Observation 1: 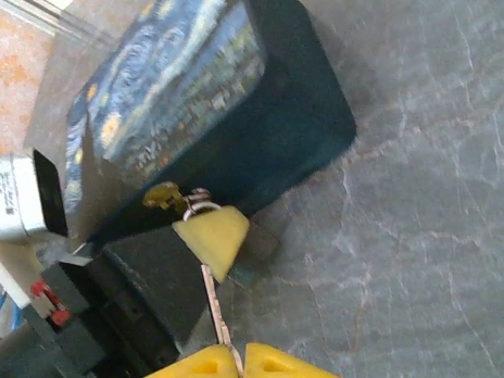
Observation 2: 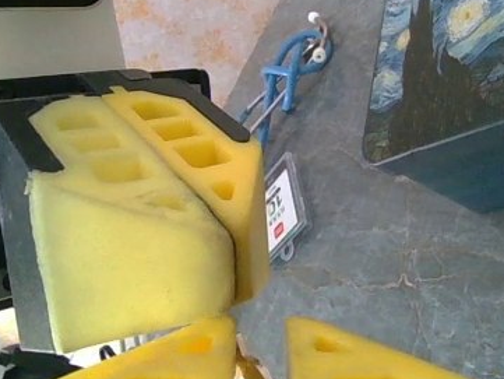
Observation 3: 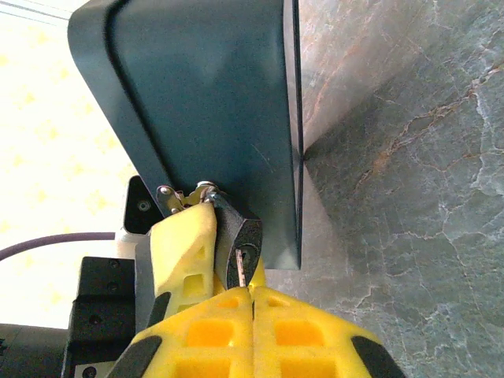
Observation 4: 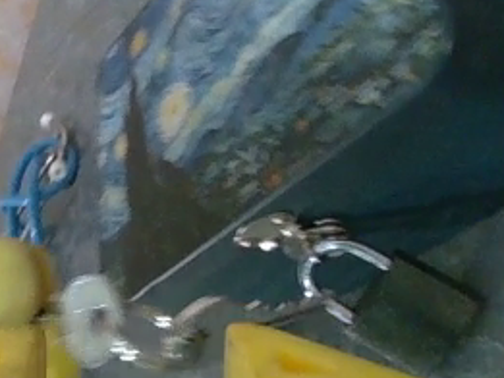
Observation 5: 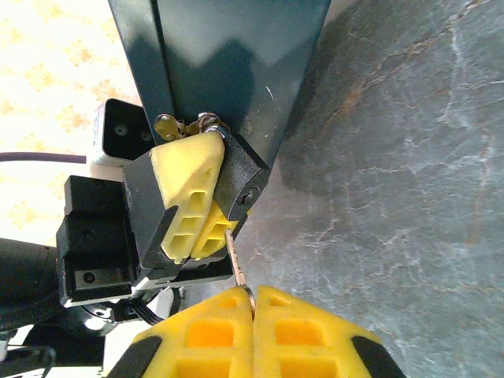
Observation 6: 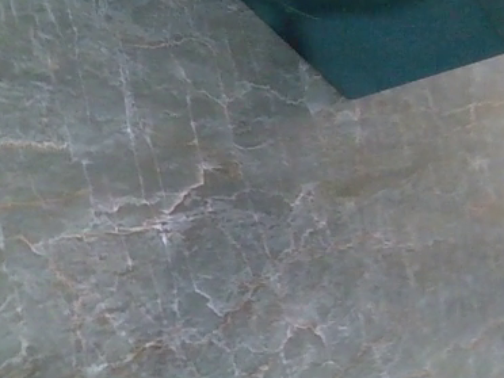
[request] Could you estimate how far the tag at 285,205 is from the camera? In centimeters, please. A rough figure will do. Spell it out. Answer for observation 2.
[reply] Forty-four centimetres.
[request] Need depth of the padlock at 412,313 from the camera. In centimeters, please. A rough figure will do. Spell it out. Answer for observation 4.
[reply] Twenty-five centimetres.
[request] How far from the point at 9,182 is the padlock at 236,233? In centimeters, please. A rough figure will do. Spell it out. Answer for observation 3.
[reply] Seventy-five centimetres.
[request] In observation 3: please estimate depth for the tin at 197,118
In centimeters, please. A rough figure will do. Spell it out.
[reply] Twelve centimetres.
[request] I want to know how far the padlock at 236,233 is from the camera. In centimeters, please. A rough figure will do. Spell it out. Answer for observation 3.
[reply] Eleven centimetres.
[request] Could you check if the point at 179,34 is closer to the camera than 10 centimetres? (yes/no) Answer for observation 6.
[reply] No.
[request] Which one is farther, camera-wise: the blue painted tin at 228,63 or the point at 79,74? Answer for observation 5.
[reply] The point at 79,74.
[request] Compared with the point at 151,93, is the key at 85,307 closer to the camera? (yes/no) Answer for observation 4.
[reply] Yes.
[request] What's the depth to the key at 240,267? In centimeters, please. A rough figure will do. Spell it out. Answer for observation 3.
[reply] Twelve centimetres.
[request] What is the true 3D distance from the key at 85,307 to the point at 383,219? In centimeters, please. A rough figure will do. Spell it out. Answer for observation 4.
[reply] Thirteen centimetres.
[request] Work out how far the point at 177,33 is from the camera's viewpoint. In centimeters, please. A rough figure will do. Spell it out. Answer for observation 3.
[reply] Ten centimetres.
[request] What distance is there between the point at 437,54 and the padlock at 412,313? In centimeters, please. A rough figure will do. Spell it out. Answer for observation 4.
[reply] Nine centimetres.
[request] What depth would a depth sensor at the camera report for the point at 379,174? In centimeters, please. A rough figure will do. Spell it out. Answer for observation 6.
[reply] Twenty-two centimetres.
